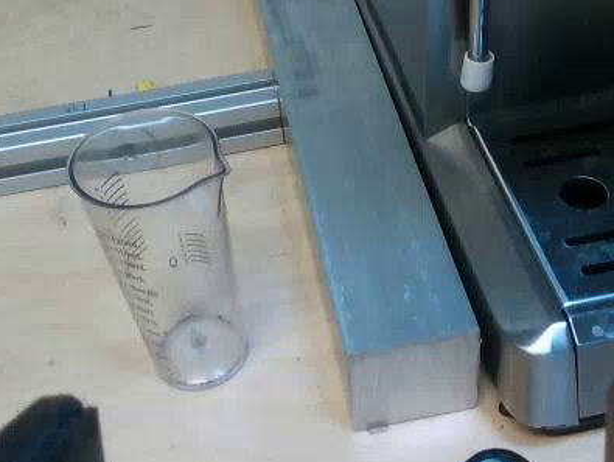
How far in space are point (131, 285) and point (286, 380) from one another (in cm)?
8.7

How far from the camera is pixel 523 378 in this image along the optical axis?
0.340 m

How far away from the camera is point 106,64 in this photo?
56.6 cm

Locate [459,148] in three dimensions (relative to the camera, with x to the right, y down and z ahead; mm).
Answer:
(66, -36, 406)

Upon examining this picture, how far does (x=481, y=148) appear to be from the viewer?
1.314 feet

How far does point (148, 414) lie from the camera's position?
389 millimetres

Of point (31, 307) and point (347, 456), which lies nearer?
point (347, 456)

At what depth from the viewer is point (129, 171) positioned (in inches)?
13.96

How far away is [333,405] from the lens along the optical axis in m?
0.383

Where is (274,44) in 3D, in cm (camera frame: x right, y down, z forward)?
(-1.6, -9.4, 47.7)

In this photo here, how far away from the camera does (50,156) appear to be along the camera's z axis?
48.0 cm

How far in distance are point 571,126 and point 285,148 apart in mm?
156

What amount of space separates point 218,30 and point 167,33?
0.104 ft

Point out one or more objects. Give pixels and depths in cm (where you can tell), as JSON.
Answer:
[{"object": "metal bar", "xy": [364, 209], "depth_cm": 38.9}, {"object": "glass", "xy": [170, 263]}]

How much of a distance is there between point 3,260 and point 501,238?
0.788ft

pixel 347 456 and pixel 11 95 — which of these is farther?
pixel 11 95

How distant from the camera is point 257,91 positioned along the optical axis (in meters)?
0.491

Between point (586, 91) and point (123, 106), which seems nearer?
point (586, 91)
